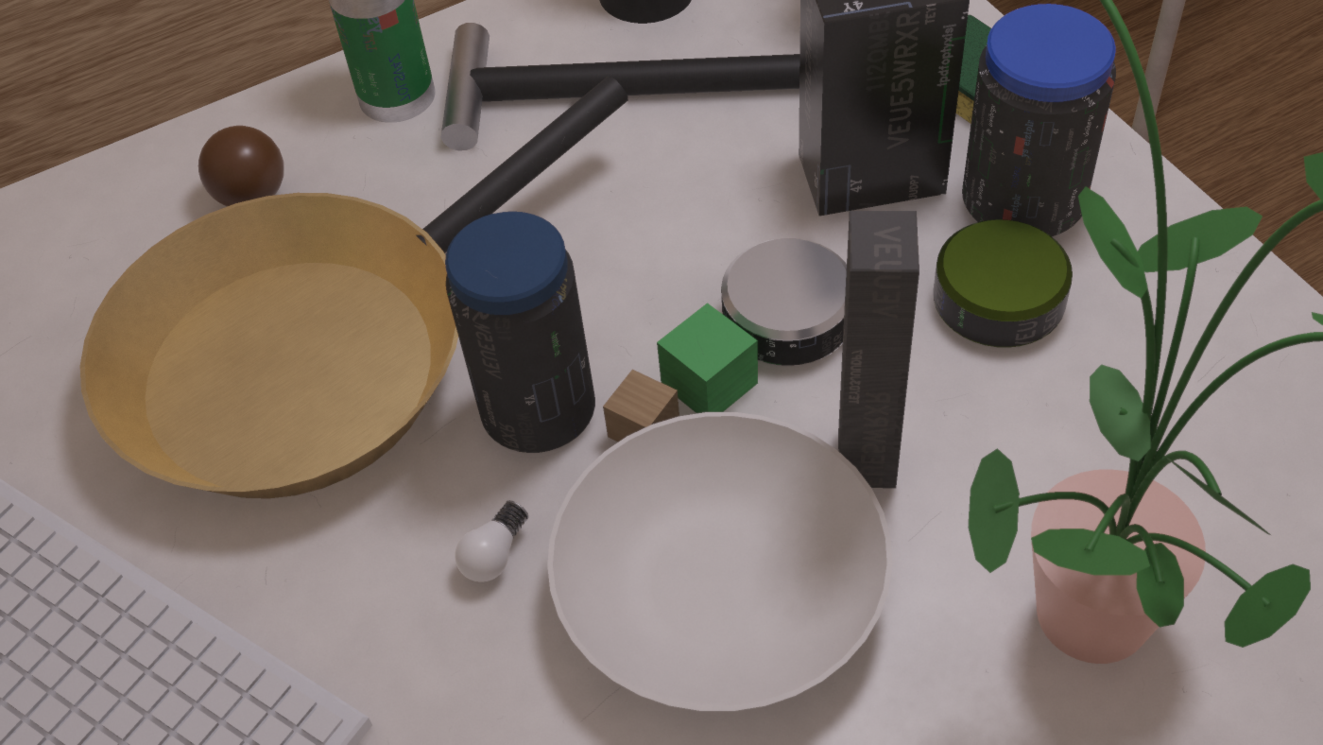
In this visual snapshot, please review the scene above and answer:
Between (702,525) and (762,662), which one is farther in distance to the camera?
(702,525)

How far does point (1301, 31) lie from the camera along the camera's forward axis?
2.36m

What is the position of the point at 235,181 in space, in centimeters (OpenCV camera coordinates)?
(-29.2, -13.1, 104.8)

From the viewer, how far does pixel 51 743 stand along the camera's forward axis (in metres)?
0.83

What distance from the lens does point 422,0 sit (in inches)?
55.50

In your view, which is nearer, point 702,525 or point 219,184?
point 702,525

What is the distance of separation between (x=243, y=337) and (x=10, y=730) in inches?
11.51

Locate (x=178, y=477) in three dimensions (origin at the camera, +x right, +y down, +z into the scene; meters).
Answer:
(-0.287, 0.063, 0.909)

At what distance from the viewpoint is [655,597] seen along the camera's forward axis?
0.87m

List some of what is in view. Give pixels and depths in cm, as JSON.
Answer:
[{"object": "jar", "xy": [521, 330], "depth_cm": 84.4}, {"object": "block", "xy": [639, 406], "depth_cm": 92.2}]

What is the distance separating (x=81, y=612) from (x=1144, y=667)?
0.60 meters

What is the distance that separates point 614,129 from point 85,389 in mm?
410

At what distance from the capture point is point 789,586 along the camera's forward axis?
873mm

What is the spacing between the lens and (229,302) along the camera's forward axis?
1.03 meters

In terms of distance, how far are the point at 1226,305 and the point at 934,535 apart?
30.3 cm

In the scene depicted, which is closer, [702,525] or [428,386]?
[702,525]

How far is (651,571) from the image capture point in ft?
2.90

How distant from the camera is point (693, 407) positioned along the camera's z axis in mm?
955
